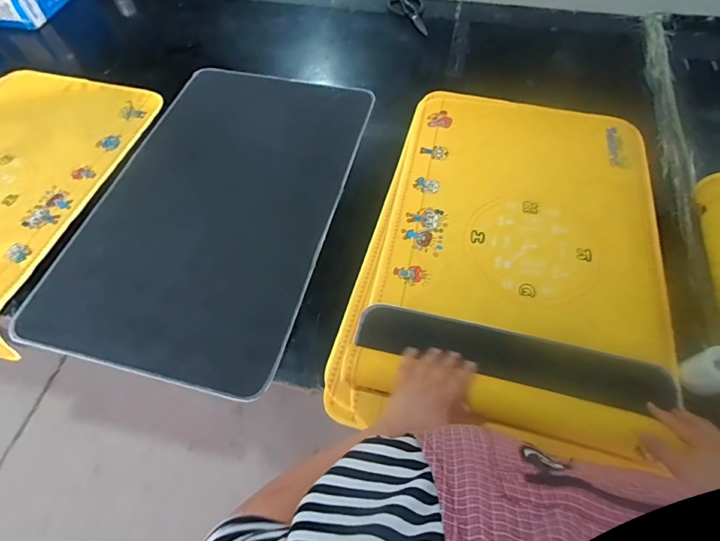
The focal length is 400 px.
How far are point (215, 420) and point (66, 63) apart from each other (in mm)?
1307

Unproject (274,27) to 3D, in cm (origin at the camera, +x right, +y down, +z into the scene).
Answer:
(-26.4, -74.4, 121.7)

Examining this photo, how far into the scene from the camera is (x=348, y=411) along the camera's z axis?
615 millimetres

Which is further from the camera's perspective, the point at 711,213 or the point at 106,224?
the point at 106,224

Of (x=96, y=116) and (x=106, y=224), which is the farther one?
(x=96, y=116)

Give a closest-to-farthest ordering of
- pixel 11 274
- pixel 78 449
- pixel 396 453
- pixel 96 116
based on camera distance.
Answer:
pixel 396 453, pixel 11 274, pixel 96 116, pixel 78 449

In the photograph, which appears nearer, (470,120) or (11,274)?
(11,274)

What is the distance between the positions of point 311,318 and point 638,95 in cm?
101.6

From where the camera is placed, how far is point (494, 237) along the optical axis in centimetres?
76.8

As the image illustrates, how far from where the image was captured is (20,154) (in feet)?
3.098

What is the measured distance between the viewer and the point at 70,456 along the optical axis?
1.403 meters

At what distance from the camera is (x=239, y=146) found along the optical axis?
3.361 ft

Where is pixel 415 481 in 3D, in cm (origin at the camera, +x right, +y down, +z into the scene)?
(4.0, 15.4, 29.0)

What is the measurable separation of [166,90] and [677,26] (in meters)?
1.435

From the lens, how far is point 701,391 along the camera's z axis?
59.2 cm

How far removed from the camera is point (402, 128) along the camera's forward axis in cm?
95.2

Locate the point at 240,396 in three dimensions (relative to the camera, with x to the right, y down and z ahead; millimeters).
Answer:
(-192, 202, 637)

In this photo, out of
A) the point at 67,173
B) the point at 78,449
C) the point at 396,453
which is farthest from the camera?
the point at 78,449

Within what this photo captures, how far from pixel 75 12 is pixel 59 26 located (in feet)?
0.318

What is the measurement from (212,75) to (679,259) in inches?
43.73

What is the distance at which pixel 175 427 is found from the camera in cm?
141.9

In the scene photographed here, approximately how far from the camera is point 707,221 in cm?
73.3

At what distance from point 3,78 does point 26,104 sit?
15.4cm
